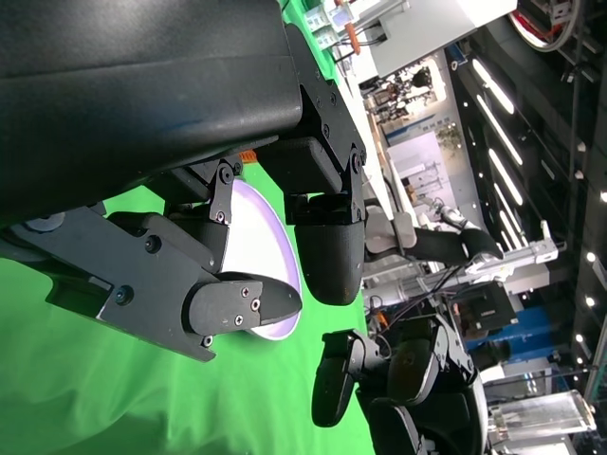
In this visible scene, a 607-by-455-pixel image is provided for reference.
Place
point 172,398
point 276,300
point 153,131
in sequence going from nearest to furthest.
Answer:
point 153,131 → point 276,300 → point 172,398

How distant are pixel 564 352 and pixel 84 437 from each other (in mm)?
6688

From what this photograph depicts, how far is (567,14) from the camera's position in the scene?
3922mm

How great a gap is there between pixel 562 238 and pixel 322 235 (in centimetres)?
642.6

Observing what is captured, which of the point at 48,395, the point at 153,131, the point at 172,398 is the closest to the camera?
the point at 153,131

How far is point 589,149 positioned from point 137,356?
5449 mm

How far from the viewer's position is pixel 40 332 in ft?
0.714

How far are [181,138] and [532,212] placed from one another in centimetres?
628.6

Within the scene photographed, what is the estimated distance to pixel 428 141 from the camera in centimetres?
527.0

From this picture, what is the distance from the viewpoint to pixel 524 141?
5.231 m

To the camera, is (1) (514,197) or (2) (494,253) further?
(1) (514,197)

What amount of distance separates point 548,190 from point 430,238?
163.72 inches

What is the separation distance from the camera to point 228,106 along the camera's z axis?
0.228 feet

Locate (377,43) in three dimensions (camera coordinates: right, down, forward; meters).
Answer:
(0.259, -0.719, 1.439)

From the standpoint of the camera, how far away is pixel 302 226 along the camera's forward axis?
138mm

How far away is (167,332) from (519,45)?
5.879 m

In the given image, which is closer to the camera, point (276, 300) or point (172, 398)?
point (276, 300)

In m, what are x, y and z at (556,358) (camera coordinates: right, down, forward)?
(3.627, 1.931, 5.427)

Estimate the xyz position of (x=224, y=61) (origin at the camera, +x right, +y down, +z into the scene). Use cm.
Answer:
(-1.6, -3.1, 6.9)

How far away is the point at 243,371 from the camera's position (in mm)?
375

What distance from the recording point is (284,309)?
128 mm

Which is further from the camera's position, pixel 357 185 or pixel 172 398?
pixel 172 398

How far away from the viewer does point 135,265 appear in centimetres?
8.2
